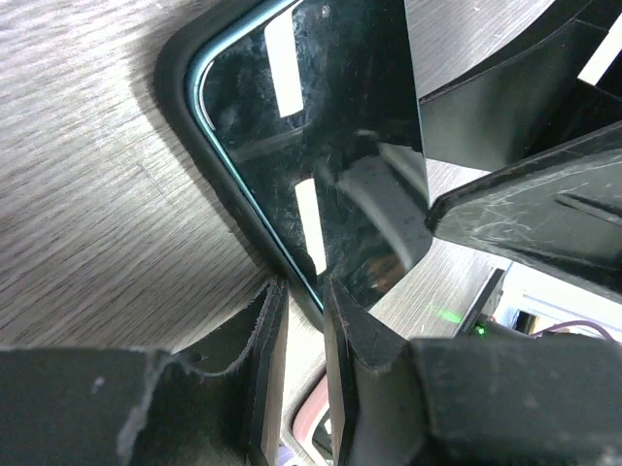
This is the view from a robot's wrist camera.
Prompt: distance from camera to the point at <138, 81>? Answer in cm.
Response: approximately 9.0 cm

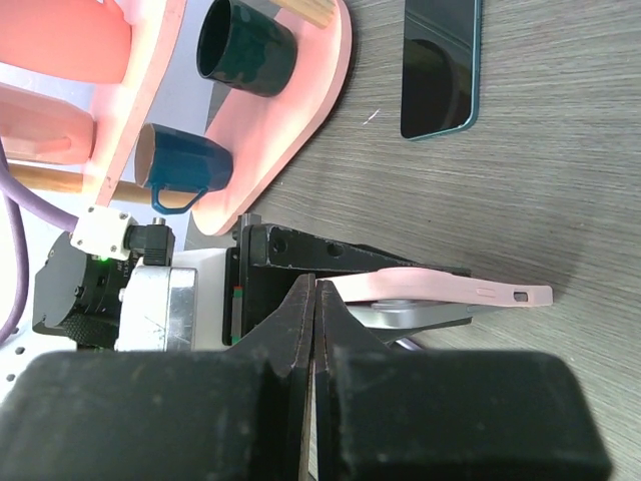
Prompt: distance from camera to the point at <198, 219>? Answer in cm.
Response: approximately 62.7 cm

